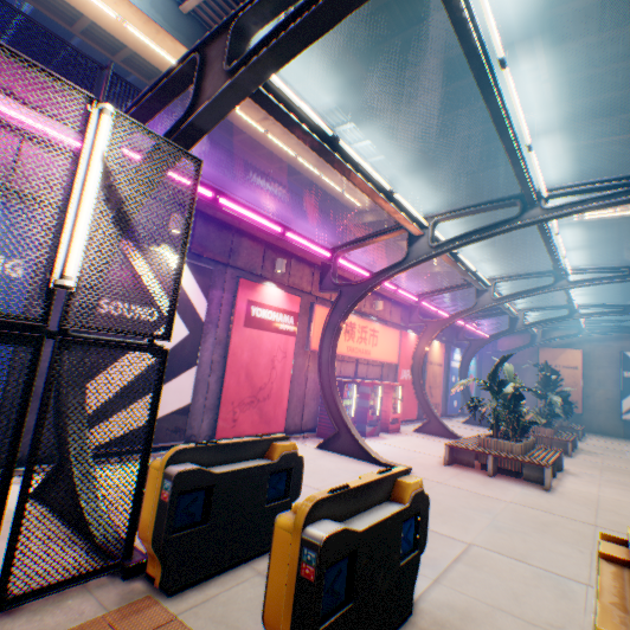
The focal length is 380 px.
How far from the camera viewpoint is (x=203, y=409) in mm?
9820

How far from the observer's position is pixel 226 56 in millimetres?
4837

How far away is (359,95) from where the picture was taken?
1572 cm

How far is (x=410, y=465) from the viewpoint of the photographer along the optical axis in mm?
9928

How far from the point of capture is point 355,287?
38.2ft

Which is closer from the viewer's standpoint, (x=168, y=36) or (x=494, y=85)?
(x=494, y=85)

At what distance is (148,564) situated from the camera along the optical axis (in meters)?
4.26

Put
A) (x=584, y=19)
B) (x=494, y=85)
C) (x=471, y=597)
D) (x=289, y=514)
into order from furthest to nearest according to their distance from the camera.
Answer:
1. (x=584, y=19)
2. (x=494, y=85)
3. (x=471, y=597)
4. (x=289, y=514)

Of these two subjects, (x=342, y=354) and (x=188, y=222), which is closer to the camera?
(x=188, y=222)

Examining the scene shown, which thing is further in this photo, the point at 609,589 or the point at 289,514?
the point at 289,514

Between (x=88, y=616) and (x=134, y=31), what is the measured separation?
1735 cm

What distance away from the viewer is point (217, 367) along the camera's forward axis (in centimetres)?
1013

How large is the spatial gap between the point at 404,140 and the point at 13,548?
19733 millimetres

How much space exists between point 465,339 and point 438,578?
20.0 metres

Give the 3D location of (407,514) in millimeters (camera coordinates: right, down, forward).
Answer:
(968, 2060, 3983)

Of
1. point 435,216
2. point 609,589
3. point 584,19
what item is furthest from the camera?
point 584,19

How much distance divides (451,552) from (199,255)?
809 cm

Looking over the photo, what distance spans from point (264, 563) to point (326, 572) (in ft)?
7.46

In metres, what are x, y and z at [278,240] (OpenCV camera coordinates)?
(-1.10, -2.29, 11.58)

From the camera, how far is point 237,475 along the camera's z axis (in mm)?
4618

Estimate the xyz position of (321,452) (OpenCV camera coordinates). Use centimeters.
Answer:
(20, 390, 1092)

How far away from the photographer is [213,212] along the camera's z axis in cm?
969

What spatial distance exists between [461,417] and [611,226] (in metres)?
17.7
